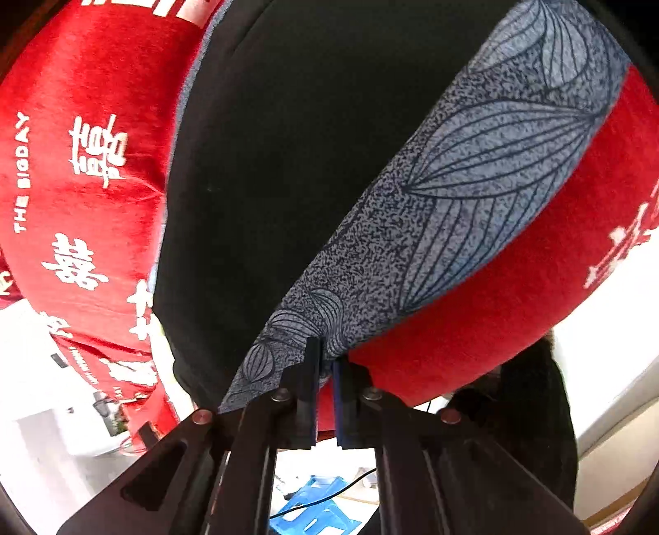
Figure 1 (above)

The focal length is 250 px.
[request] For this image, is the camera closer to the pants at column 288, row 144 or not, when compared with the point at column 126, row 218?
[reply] yep
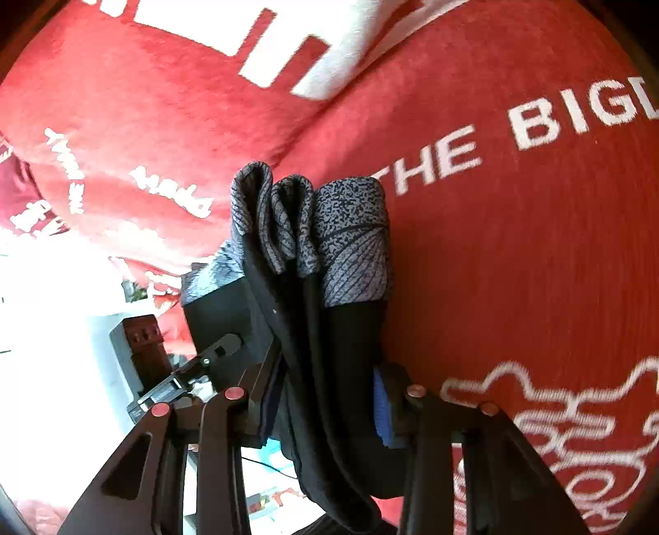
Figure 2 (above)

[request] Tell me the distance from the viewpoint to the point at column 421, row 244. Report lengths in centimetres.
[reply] about 14.4 cm
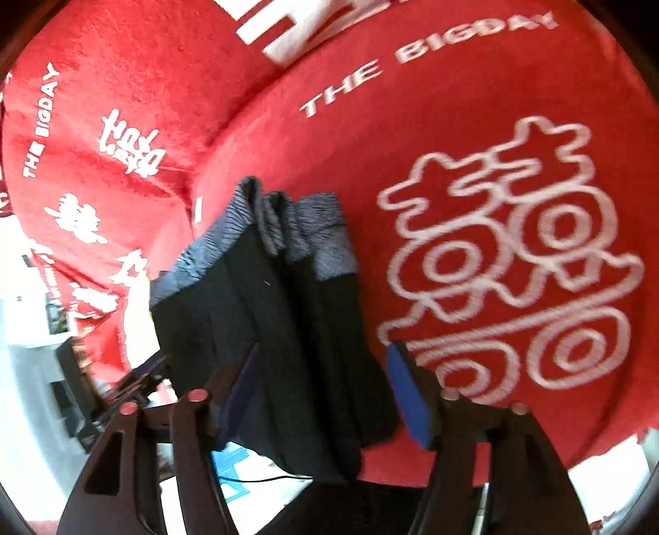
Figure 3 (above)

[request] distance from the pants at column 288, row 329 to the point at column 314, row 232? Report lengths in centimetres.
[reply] about 5.6 cm
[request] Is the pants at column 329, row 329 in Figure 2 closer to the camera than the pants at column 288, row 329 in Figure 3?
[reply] yep
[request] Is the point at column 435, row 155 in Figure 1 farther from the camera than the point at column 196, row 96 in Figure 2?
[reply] nope
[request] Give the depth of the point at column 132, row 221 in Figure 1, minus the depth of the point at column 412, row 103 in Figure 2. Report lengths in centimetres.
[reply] 31.0 cm
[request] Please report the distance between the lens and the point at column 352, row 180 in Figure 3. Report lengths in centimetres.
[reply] about 18.7 cm
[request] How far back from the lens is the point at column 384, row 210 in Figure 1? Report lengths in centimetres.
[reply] about 9.3 cm
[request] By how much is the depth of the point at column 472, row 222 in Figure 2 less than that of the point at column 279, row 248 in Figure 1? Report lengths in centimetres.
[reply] 3.1 cm
